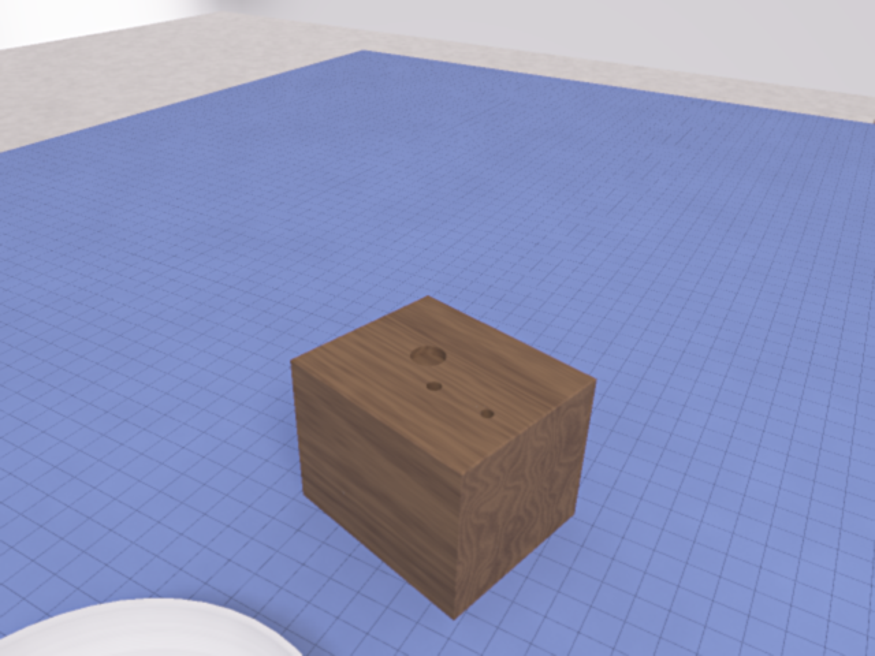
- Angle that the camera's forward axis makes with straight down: 59 deg
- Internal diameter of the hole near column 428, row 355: 1.2 centimetres
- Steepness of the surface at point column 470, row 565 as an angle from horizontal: 90 deg
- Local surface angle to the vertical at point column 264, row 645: 5 deg
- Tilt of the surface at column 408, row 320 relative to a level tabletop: 0 deg
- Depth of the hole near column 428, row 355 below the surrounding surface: 0.3 centimetres
